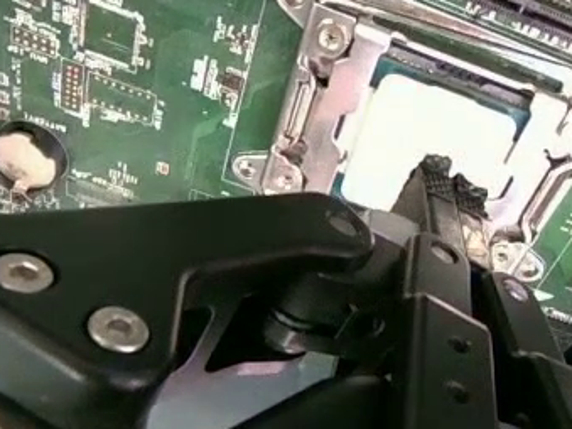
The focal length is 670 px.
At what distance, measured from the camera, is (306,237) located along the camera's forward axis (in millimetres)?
104

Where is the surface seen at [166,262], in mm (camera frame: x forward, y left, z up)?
(88, 15, -6)

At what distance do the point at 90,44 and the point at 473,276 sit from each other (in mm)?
130

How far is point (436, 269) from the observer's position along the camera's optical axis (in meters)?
0.110

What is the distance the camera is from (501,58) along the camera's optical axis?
0.167m

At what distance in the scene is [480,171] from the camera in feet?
0.598

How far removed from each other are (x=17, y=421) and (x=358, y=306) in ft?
0.173

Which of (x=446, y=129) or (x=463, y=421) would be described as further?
(x=446, y=129)

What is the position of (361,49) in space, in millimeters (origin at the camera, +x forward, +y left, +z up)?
(172, -20, 42)

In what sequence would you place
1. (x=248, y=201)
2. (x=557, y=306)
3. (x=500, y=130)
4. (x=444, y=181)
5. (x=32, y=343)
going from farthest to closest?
(x=557, y=306), (x=500, y=130), (x=444, y=181), (x=248, y=201), (x=32, y=343)

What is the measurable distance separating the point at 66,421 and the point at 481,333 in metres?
0.055

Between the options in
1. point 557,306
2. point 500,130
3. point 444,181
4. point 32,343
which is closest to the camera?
point 32,343

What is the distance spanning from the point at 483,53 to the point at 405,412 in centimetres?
12.0

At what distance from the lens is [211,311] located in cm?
9.6

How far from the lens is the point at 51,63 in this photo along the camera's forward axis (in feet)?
0.669

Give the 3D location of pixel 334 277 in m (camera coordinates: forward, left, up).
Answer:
(0.106, -0.008, -0.010)

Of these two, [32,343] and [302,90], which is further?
[302,90]

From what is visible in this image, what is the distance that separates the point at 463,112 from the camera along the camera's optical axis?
0.173 metres

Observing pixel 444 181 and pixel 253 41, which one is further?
pixel 253 41

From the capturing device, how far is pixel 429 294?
0.097m

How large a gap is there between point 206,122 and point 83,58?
0.038 metres

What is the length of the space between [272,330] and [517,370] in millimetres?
39

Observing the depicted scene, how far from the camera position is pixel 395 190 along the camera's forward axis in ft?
0.626
